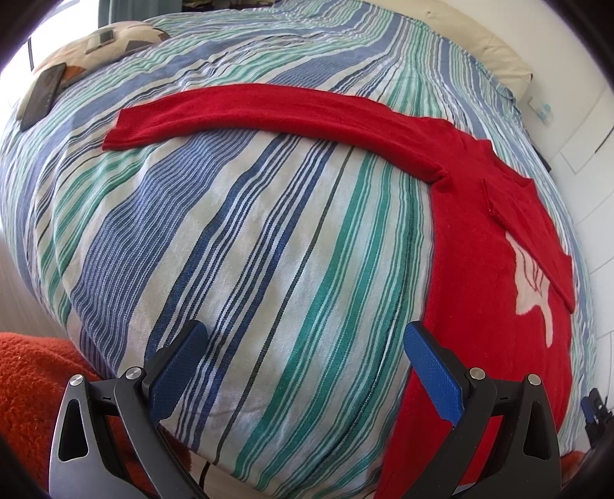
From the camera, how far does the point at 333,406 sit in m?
0.105

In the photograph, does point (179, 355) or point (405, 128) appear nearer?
point (179, 355)

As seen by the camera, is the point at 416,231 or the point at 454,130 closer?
the point at 416,231

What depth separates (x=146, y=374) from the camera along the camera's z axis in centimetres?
6.1

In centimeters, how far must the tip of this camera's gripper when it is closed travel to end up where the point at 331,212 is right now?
6.8

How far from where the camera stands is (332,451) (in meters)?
0.100

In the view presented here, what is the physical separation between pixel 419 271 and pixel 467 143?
27.3cm

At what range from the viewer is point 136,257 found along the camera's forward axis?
0.357ft

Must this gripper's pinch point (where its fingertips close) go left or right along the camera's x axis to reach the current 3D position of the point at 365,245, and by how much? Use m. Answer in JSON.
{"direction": "right", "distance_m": 0.039}

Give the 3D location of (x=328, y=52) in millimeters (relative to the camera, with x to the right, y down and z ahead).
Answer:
(48, -407, 346)

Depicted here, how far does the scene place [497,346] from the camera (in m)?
0.130

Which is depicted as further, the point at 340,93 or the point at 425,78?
the point at 425,78

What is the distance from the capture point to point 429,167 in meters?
0.194

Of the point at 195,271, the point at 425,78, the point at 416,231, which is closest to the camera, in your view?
the point at 195,271

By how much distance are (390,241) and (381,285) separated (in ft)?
0.108

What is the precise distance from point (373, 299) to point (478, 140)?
37.5 centimetres

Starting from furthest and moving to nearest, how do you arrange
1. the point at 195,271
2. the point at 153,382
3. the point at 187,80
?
the point at 187,80, the point at 195,271, the point at 153,382

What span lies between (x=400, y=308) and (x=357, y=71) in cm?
39.0

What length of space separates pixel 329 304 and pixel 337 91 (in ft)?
0.856

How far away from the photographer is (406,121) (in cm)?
23.9

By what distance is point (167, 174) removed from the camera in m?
0.135

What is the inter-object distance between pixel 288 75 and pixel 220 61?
121 millimetres

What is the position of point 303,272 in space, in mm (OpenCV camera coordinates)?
(0, 9, 129)

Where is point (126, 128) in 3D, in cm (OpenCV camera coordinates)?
(-16.2, -11.6, 14.8)

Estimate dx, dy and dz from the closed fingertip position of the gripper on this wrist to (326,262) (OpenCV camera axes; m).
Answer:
(0.013, -0.031, 0.004)

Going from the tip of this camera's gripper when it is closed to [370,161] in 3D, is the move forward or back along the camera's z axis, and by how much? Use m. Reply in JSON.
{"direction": "forward", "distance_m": 0.056}

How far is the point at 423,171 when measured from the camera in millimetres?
195
